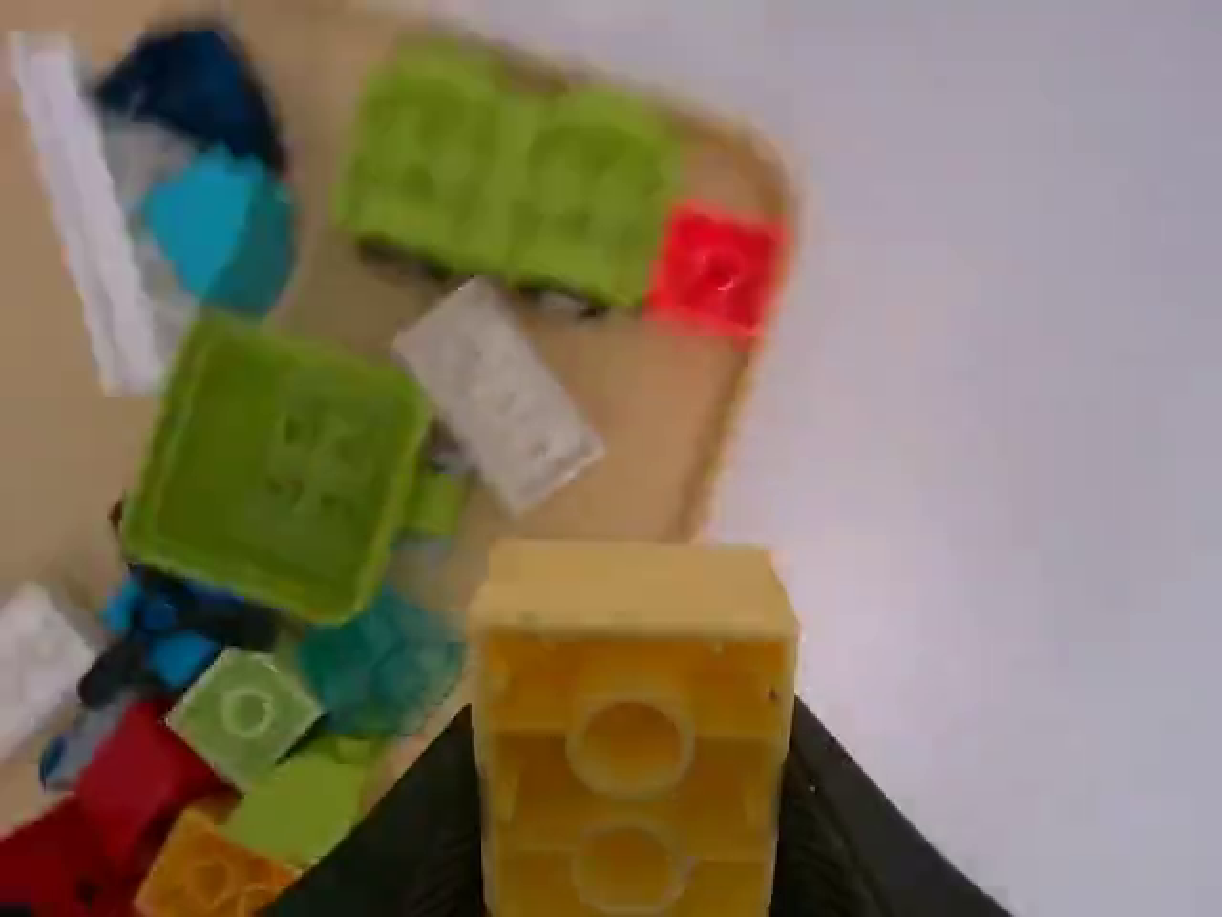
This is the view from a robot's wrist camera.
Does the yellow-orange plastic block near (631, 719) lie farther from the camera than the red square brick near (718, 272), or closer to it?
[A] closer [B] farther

A

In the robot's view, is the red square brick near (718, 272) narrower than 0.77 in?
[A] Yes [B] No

B

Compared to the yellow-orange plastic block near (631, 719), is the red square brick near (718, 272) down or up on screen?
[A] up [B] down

A

